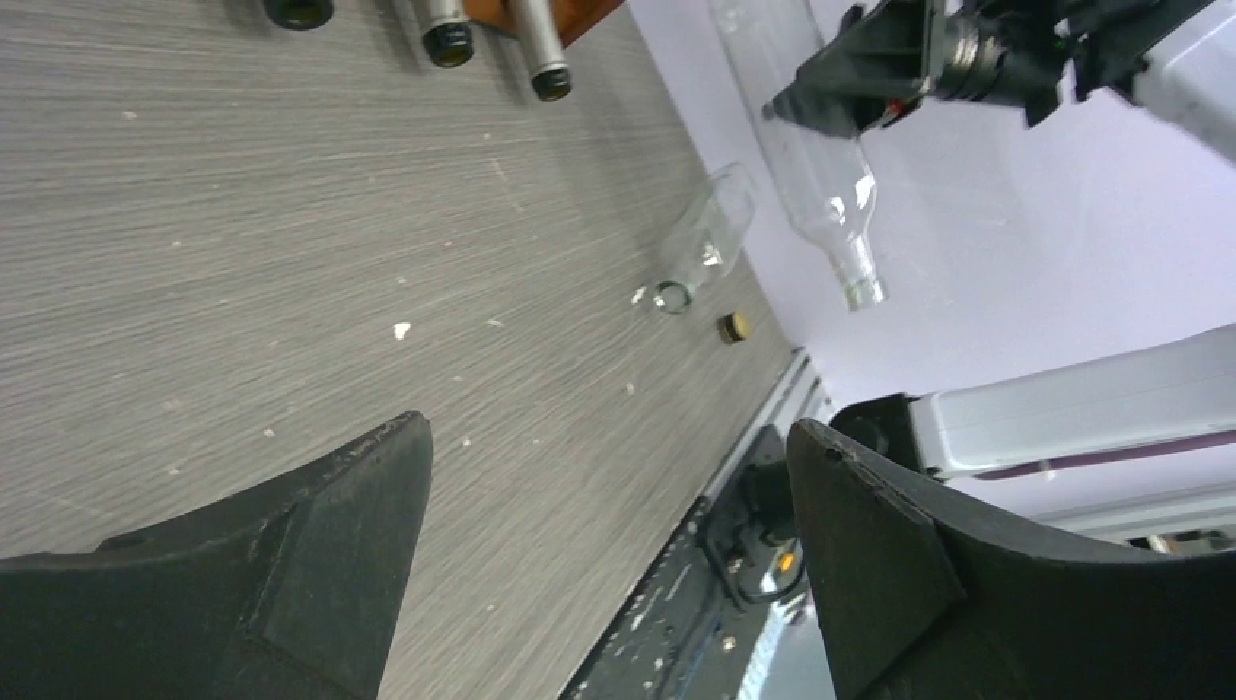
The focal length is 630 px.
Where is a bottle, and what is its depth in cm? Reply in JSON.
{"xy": [770, 32], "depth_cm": 42.5}
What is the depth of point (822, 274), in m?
0.746
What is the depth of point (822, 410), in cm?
76.6
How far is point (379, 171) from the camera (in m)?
0.327
